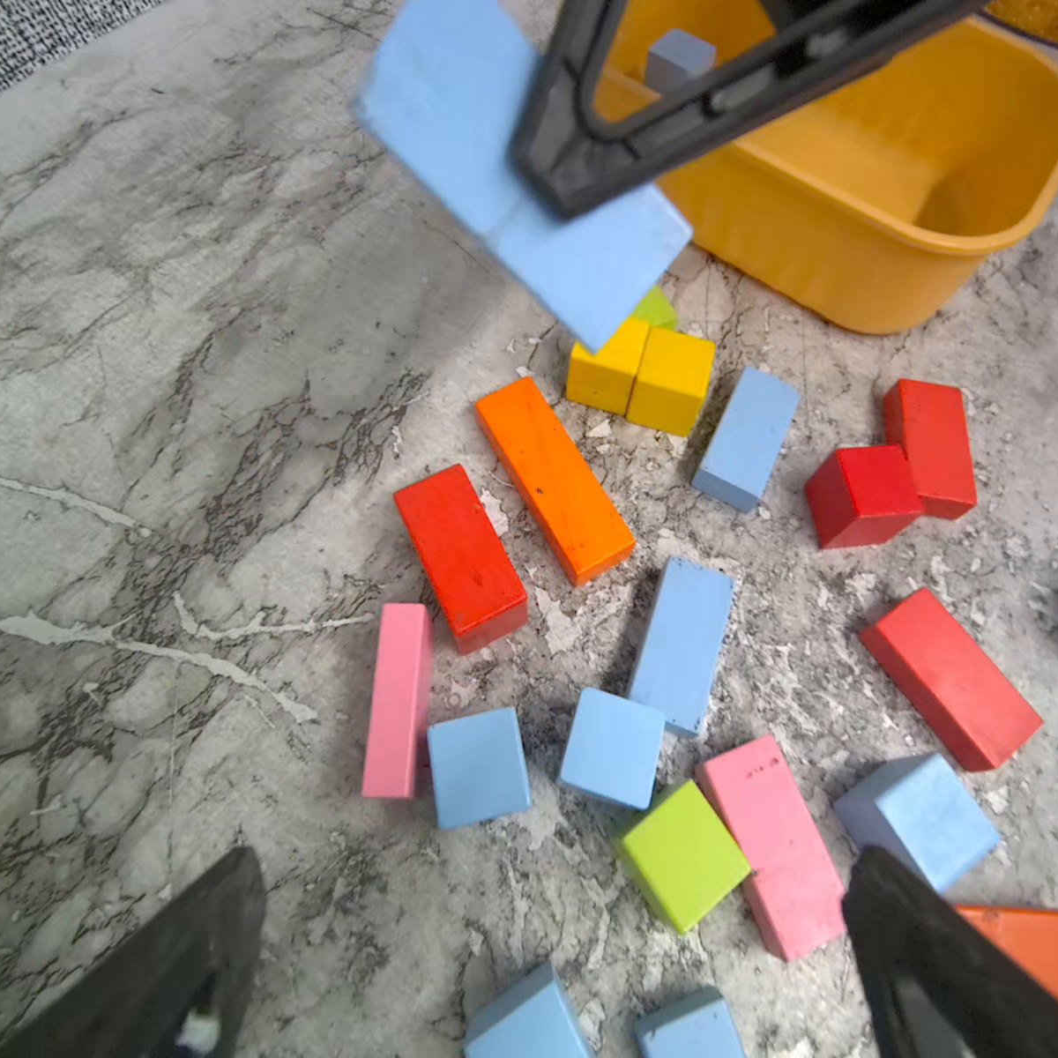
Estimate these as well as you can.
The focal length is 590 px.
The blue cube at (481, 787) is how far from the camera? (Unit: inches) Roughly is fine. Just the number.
7
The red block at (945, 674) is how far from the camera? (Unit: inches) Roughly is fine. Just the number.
9
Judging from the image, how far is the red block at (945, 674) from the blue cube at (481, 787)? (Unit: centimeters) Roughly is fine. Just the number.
17
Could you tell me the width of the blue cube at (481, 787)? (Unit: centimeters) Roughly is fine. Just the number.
3
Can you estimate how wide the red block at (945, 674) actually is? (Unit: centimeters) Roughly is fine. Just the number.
3
